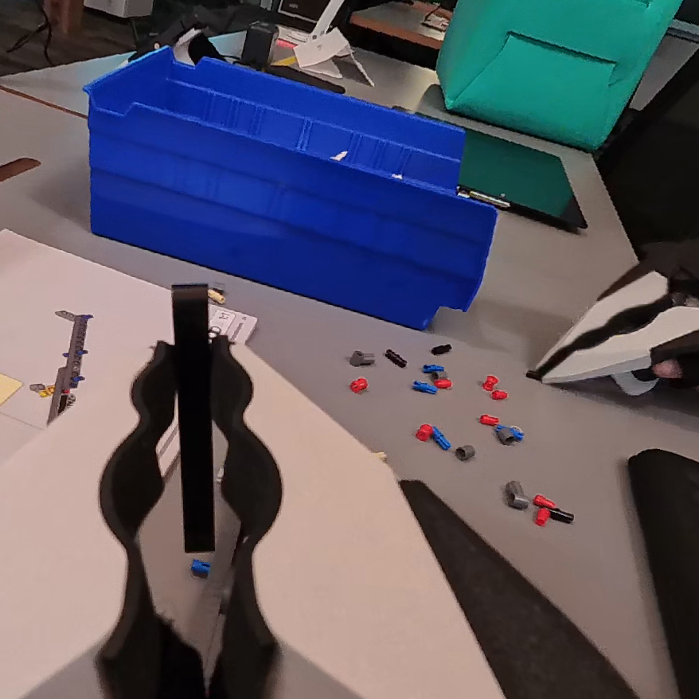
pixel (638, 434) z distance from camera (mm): 482
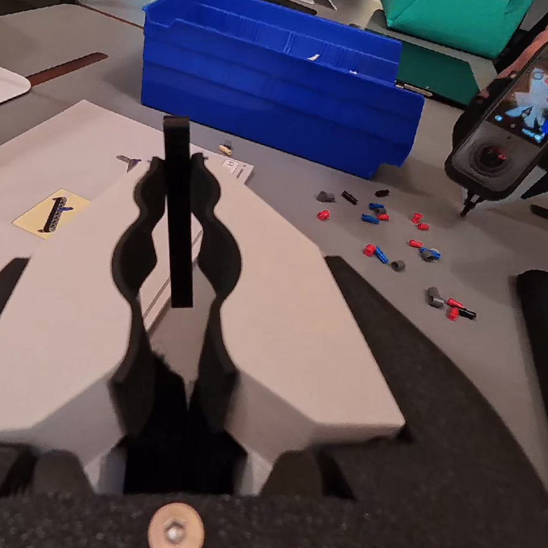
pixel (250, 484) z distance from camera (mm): 226
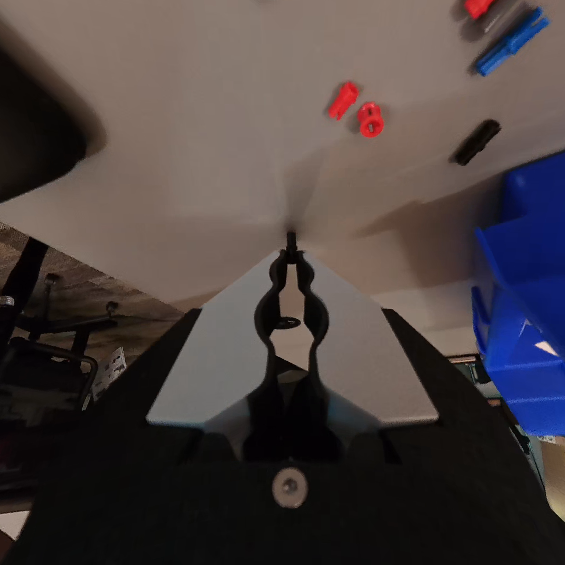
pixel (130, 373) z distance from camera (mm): 76
